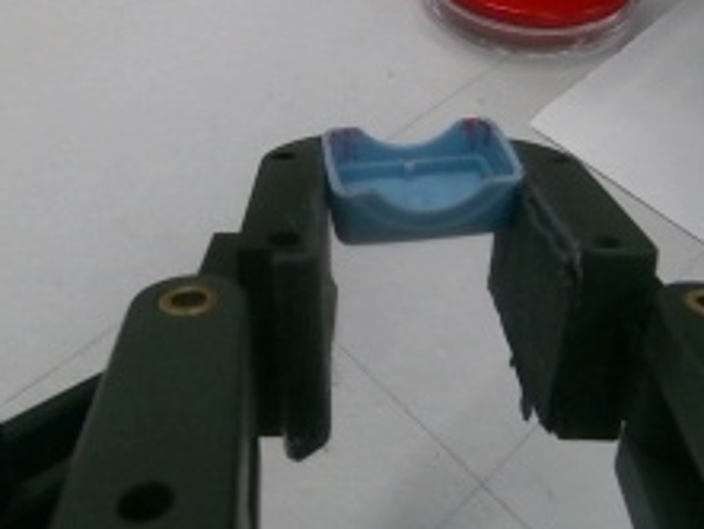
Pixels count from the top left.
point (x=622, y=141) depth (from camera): 0.215 m
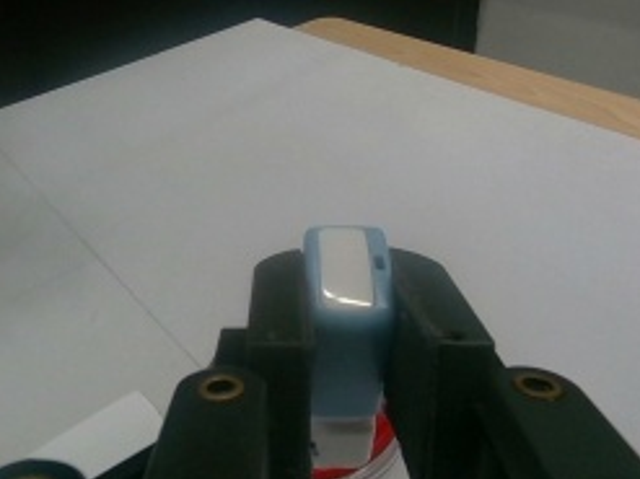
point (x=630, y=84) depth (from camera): 1.587 m
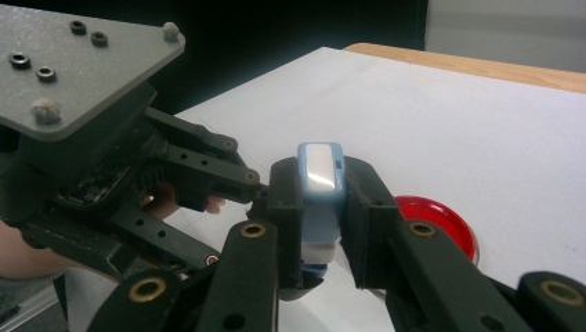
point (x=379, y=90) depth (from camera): 0.410 m
